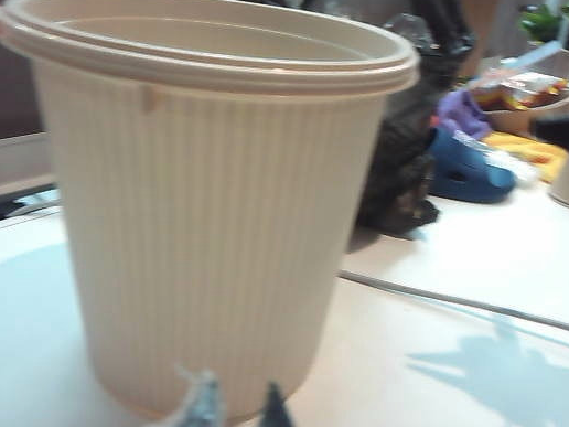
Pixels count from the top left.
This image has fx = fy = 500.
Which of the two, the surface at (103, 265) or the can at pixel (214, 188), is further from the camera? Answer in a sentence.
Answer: Of the surface at (103, 265) and the can at pixel (214, 188), the camera is farther from the surface at (103, 265).
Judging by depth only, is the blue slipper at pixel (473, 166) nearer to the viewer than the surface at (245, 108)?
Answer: No
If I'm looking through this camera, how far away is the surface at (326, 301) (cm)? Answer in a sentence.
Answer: Along the camera's viewing axis, the surface at (326, 301) is 37.3 cm out.
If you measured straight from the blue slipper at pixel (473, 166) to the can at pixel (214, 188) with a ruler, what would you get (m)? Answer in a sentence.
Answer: distance from the blue slipper at pixel (473, 166) to the can at pixel (214, 188) is roughly 0.607 m
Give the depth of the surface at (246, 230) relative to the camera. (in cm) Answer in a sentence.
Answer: The surface at (246, 230) has a depth from the camera of 27.1 cm.
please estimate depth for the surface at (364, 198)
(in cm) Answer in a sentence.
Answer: The z-distance from the camera to the surface at (364, 198) is 61.3 cm.
